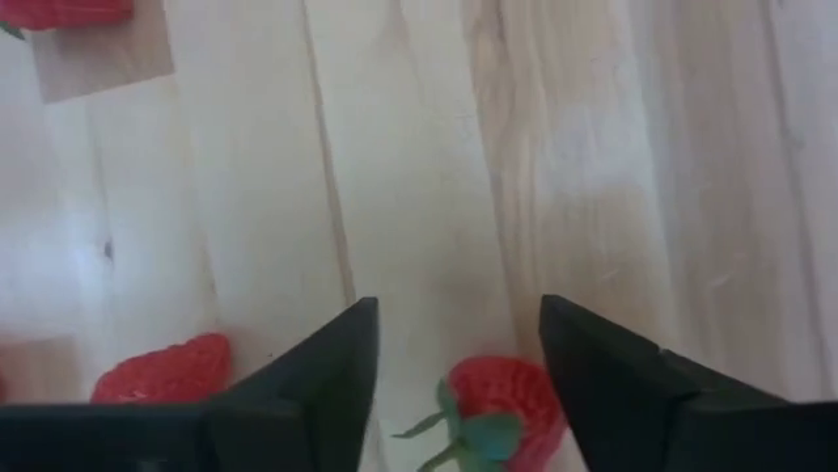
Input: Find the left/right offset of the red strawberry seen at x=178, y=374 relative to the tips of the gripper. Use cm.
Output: left by 7.5
